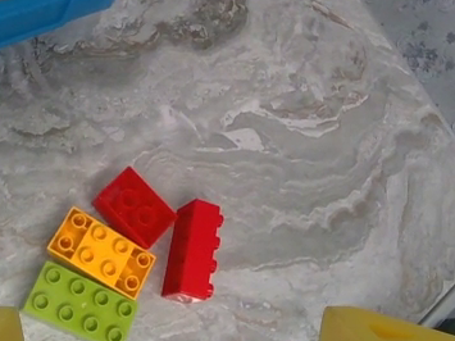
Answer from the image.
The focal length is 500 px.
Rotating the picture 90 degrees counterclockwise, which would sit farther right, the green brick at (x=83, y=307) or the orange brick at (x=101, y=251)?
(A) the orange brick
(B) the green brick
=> B
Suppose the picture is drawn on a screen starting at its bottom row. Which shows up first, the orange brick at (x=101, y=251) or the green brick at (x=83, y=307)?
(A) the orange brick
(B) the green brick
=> B
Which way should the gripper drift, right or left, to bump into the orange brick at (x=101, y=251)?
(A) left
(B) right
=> A
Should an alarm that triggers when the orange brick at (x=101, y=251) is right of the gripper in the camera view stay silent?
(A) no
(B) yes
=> B
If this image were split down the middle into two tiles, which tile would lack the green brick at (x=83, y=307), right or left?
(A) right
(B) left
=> A
